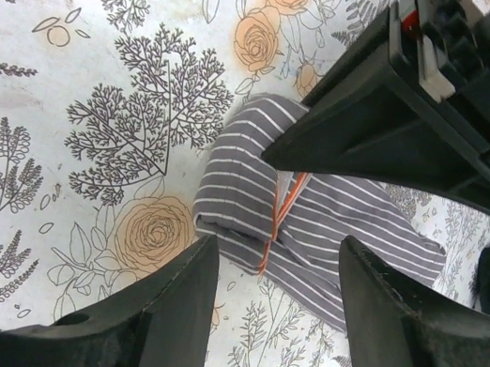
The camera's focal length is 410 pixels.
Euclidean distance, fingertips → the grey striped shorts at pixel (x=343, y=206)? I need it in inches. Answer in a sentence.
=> The grey striped shorts lie roughly 4.1 in from the fingertips.
